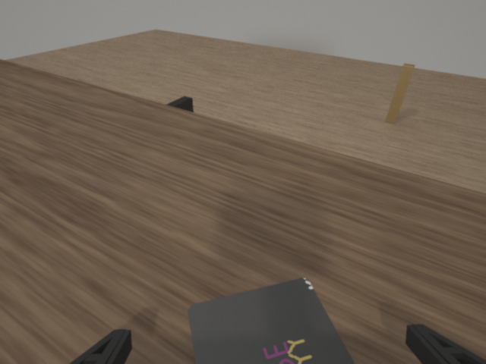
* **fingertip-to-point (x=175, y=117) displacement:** 6.6 centimetres to the left; 8.0 centimetres up; 19.4 centimetres forward
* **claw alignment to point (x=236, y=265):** 1.1 centimetres to the left; 0.3 centimetres up
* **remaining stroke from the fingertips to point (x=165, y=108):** 21.3 centimetres
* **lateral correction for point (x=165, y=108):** 7.8 centimetres to the left
